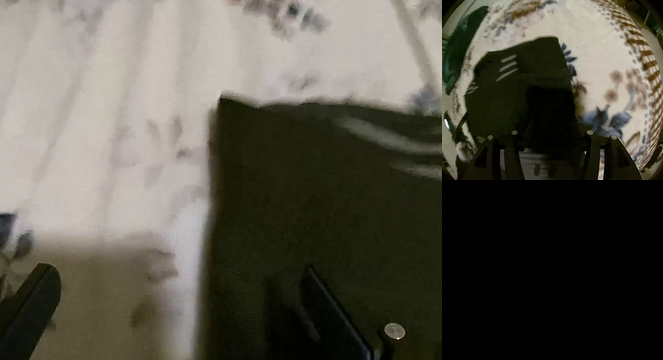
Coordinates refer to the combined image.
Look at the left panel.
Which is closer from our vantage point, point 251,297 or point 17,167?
point 251,297

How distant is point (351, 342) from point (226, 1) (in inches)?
11.32

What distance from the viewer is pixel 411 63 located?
0.246m

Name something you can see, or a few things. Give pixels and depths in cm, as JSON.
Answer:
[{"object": "black garment", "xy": [367, 218], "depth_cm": 15.1}, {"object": "white floral bedspread", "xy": [86, 117], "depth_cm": 19.2}]

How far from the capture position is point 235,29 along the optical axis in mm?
242

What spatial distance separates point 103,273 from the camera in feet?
0.491

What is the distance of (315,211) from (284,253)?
2.7cm

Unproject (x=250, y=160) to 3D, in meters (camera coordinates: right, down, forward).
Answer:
(0.016, -0.010, 0.171)

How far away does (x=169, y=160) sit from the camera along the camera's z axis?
7.20 inches

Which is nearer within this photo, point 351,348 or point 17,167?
point 351,348

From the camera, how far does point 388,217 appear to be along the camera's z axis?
151 mm

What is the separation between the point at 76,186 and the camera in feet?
0.561

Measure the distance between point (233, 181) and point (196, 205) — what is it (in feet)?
0.080

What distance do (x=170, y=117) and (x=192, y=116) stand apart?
0.014 metres

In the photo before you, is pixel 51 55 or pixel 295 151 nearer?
pixel 295 151

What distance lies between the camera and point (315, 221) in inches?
5.93

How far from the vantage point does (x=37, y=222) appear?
15.9 cm

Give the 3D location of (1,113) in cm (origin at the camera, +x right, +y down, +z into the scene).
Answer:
(-16.6, -5.2, 18.8)
